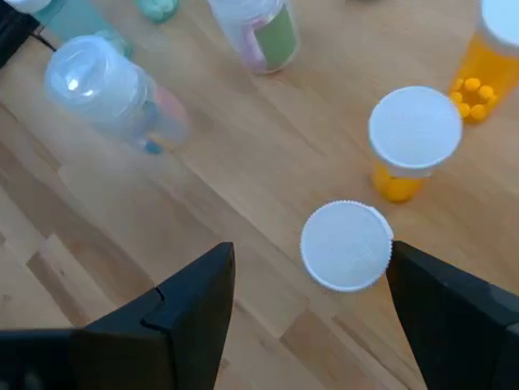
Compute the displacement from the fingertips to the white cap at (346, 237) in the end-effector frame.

That's 0.8 cm to the right, 1.0 cm up and 0.7 cm back.

